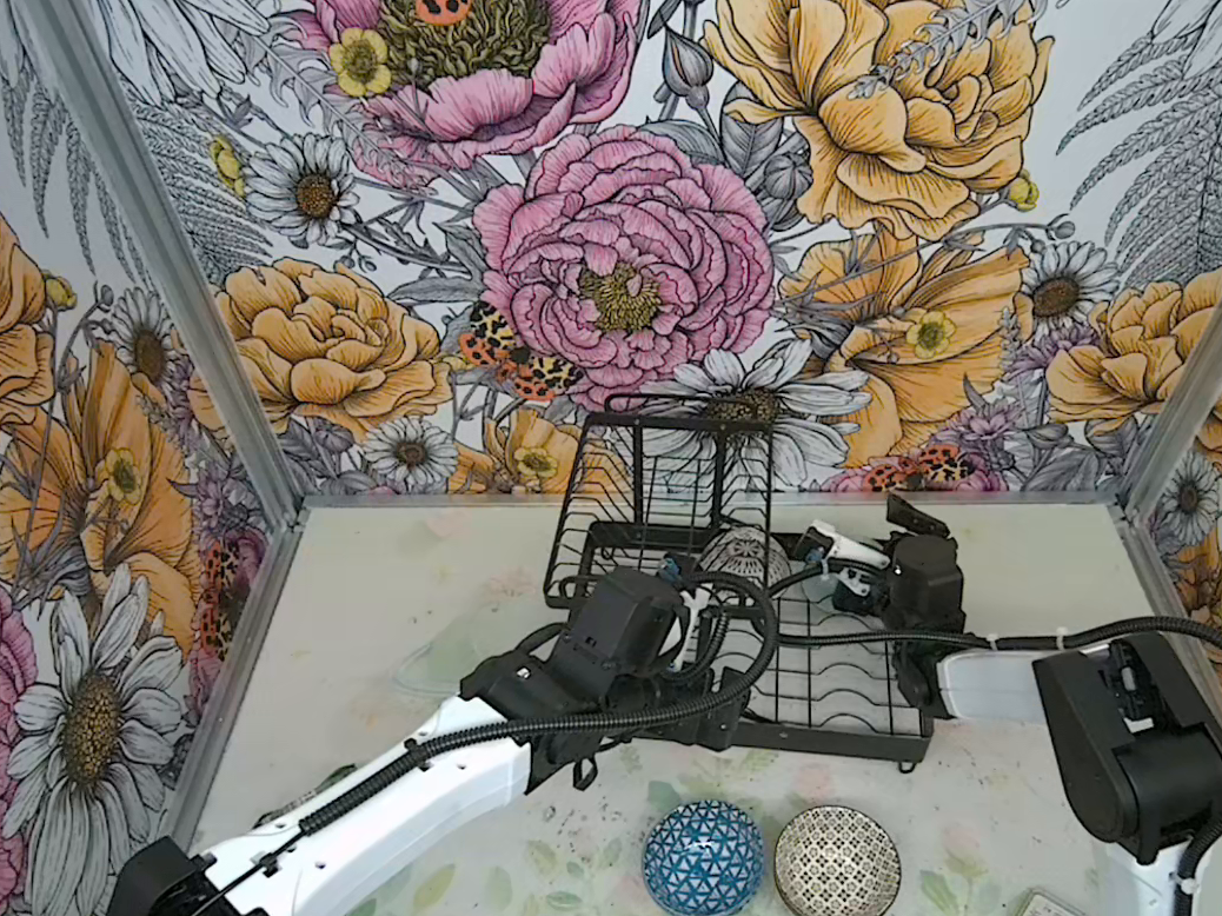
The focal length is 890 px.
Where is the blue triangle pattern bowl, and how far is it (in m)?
(704, 858), 0.888 m
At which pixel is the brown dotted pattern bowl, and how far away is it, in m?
(838, 869), 0.876 m
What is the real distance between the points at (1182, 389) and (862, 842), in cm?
72.6
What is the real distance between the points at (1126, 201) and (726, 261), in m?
0.432
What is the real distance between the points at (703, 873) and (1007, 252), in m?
0.753
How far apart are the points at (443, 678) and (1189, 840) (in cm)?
77.5
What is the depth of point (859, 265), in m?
1.013
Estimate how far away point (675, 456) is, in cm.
121.2
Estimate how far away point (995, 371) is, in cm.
112.6
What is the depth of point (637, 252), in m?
1.004
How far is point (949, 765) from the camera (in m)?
0.986
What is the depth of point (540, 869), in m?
0.904
